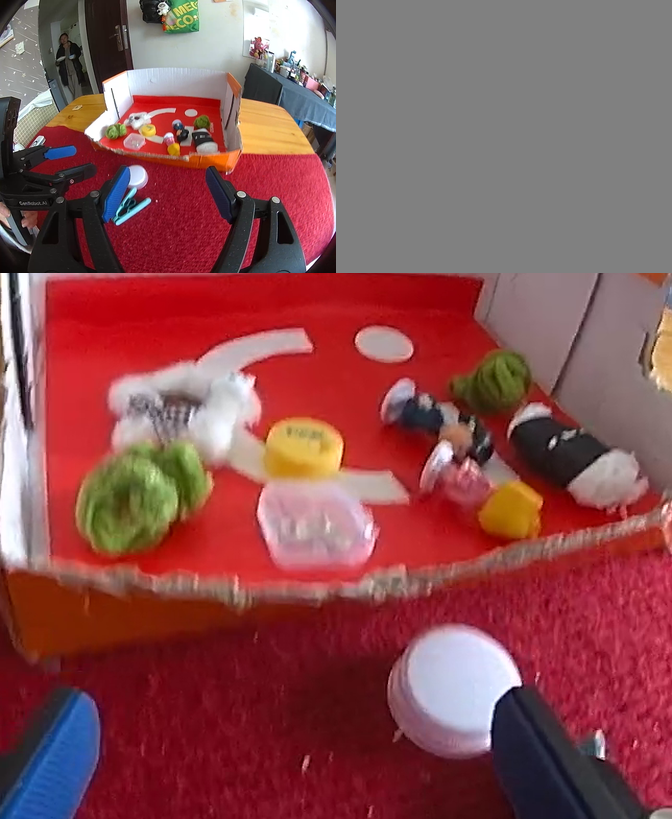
Which one's further back, the spot at pixel (297,288) or the round white-and-pink lidded container @ (455,689)?
A: the spot at pixel (297,288) B: the round white-and-pink lidded container @ (455,689)
A: the spot at pixel (297,288)
distance camera the spot at pixel (591,454)
A: 171.9 centimeters B: 47.7 centimeters C: 25.1 centimeters D: 90.6 centimeters
C: 25.1 centimeters
The spot at pixel (188,749) vs the spot at pixel (509,705), which is nearer the lens?
A: the spot at pixel (188,749) B: the spot at pixel (509,705)
B: the spot at pixel (509,705)
